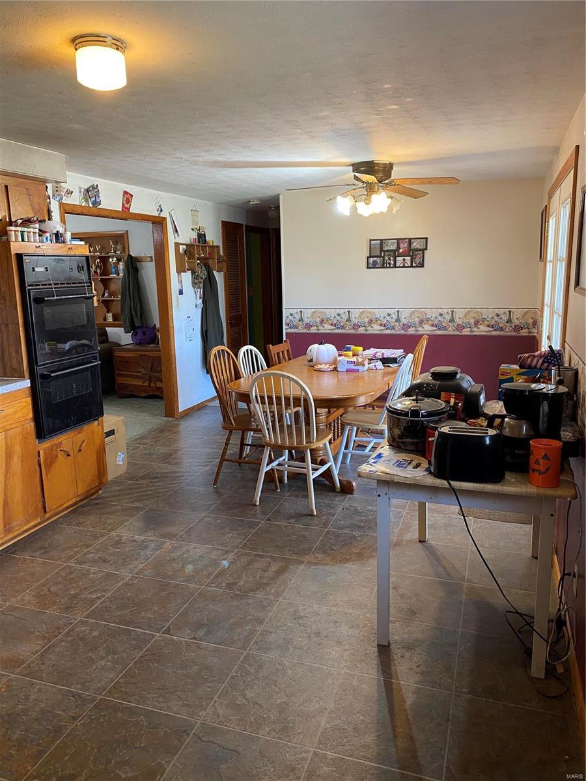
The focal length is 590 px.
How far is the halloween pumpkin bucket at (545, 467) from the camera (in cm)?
206.0
